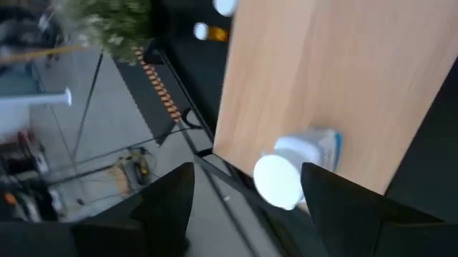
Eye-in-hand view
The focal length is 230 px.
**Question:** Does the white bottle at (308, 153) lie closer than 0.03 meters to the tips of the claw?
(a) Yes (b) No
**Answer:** (b) No

